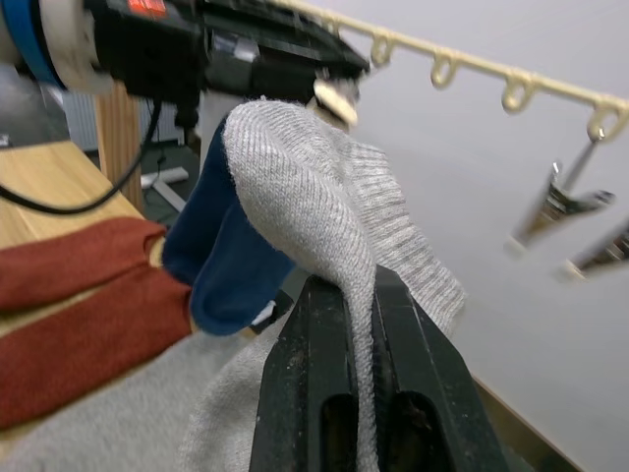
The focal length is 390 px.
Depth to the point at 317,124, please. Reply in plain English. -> The point at 317,124 lies at roughly 0.123 m from the camera.
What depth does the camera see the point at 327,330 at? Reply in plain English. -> From the lens, the point at 327,330 is about 0.066 m away.
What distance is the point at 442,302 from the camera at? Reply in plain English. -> From the look of it, the point at 442,302 is 0.120 m from the camera.
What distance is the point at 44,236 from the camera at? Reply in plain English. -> The camera sees the point at 44,236 at a depth of 0.376 m.
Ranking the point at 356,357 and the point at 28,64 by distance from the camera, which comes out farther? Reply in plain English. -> Between the point at 356,357 and the point at 28,64, the greater distance from the camera belongs to the point at 28,64.
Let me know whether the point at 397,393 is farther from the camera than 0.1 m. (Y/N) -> N.
